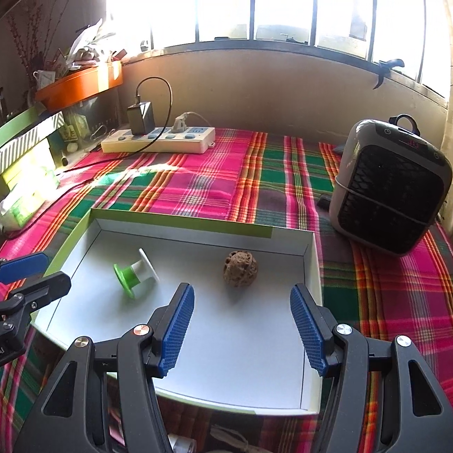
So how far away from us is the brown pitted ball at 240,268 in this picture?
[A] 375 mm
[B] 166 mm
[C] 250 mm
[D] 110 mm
B
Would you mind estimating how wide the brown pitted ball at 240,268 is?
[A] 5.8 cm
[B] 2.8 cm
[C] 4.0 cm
B
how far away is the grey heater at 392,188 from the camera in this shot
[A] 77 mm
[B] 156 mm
B
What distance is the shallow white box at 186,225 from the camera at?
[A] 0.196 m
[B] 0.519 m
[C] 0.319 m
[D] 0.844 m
A
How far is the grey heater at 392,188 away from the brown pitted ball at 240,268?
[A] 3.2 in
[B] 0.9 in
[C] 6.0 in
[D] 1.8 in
C
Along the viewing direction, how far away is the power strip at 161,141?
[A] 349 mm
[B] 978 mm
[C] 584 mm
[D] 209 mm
A
